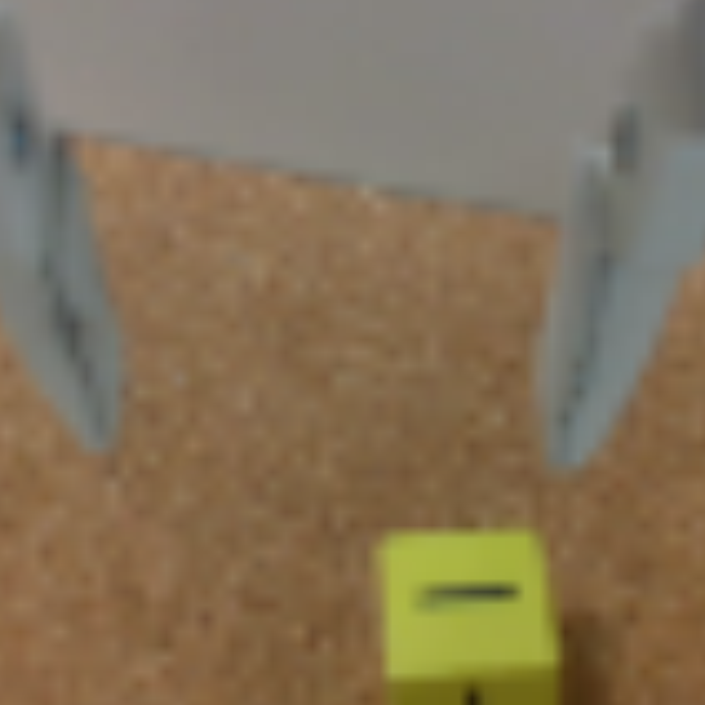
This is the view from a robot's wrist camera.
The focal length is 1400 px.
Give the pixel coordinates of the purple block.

I can't see the purple block here.

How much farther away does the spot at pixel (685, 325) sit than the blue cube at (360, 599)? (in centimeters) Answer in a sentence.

This photo doesn't show any blue cube.

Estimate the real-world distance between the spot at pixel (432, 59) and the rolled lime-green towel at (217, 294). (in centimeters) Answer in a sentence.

The camera can't see the rolled lime-green towel from here.

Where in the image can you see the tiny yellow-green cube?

(458, 631)

